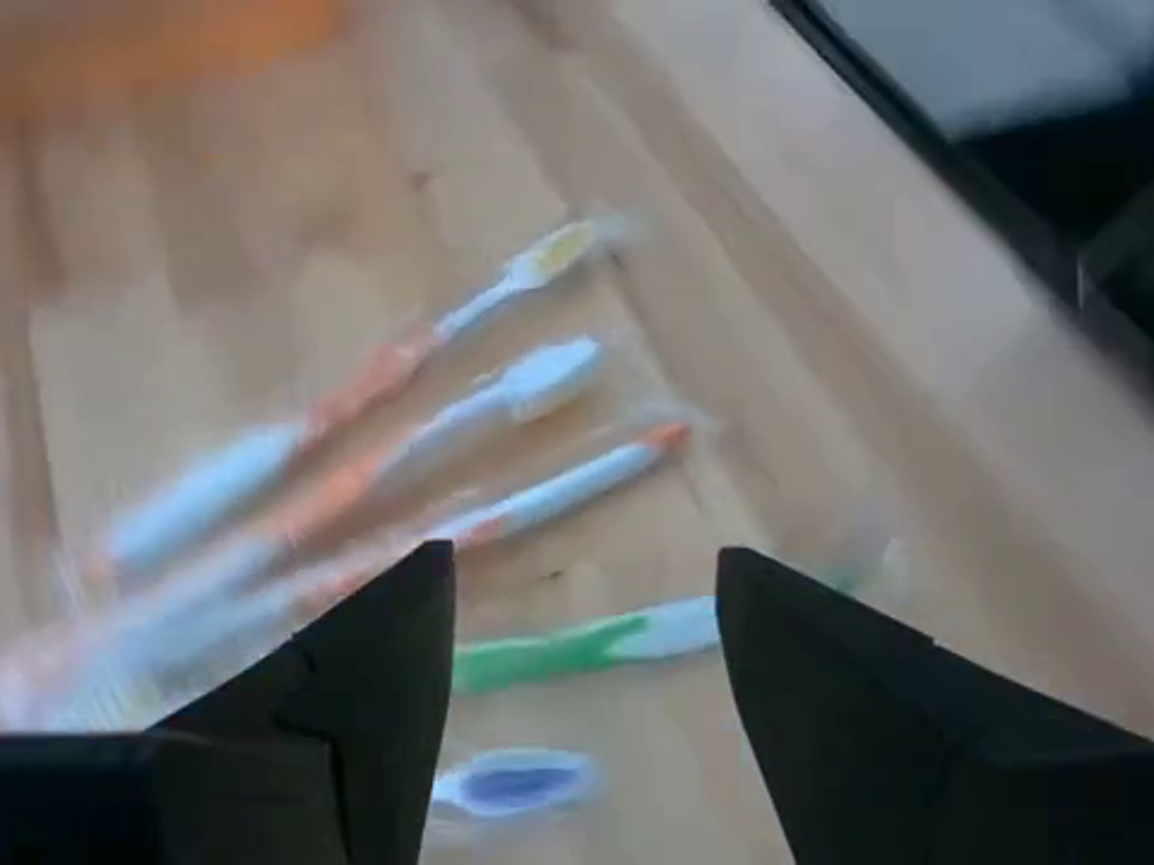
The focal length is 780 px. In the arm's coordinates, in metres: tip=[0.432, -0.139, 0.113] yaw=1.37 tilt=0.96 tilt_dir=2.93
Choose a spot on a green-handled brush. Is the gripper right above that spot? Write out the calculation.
Green-handled brush: pixel (583, 647)
Spot straight below the gripper: (557, 744)
Offset right in the image ≈ 0.007 m
Offset up in the image ≈ 0.023 m
Image right, in the arm's axes = (cos(yaw), sin(yaw)) = (cos(1.37), sin(1.37)) = (0.199, 0.980)
Image up, in the arm's axes = (-sin(yaw), cos(yaw)) = (-0.980, 0.199)
Move = offset right × image right + offset up × image up = 0.007 × (0.199, 0.980) + 0.023 × (-0.980, 0.199) = (-0.021, 0.011) m
Goal = tip + move = (0.432, -0.139) + (-0.021, 0.011) = (0.411, -0.128) m
Length of the move = √((-0.021)² + 0.011²) = 0.024 m
Lined up (within 0.02 m)? 0.024 ≥ 0.02, so no
